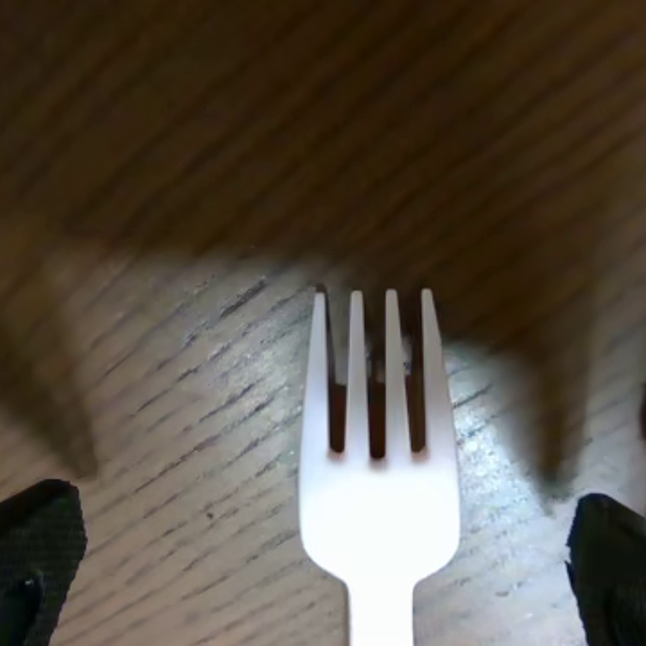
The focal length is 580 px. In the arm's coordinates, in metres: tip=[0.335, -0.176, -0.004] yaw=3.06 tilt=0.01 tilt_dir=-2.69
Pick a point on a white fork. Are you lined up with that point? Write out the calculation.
White fork: pixel (379, 512)
Where the gripper would land: (320, 534)
Gap right in the picture: about 0.009 m
Gap up in the picture: about 0.007 m
Picture right, in the arm's axes = (cos(yaw), sin(yaw)) = (cos(3.06), sin(3.06)) = (-0.997, 0.082)
Picture up, in the arm's axes = (-sin(yaw), cos(yaw)) = (-0.082, -0.997)
Move = gap right * picture right + gap up * picture up = 0.009 * (-0.997, 0.082) + 0.007 * (-0.082, -0.997) = (-0.010, -0.006) m
Goal = tip + move = (0.335, -0.176) + (-0.010, -0.006) = (0.325, -0.182) m
Length of the move = sqrt((-0.010)^2 + (-0.006)^2) = 0.012 m
Lined up (within 0.02 m)? 0.012 < 0.02, so yes
